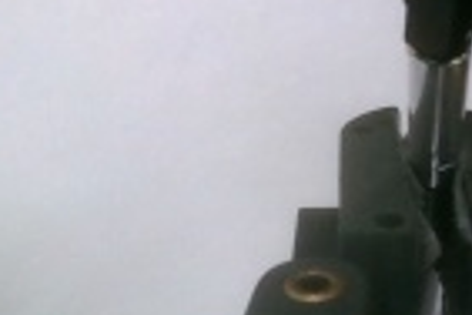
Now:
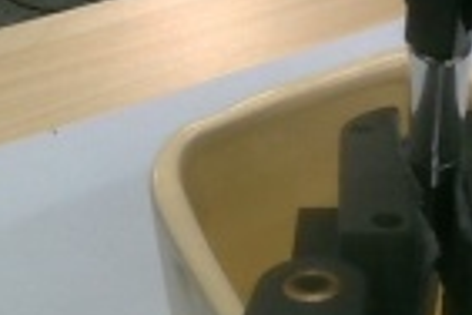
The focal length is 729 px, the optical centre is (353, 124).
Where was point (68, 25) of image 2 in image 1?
out of view
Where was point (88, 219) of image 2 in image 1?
out of view
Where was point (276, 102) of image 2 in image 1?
out of view
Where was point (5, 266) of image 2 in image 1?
out of view
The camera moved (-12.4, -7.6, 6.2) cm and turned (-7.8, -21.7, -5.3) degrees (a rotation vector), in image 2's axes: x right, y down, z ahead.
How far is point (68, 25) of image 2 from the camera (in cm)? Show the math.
In image 1: out of view, so can't triangulate
Depth ≈ 36.6 cm
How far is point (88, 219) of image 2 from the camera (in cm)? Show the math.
In image 1: out of view, so can't triangulate
Depth ≈ 26.0 cm
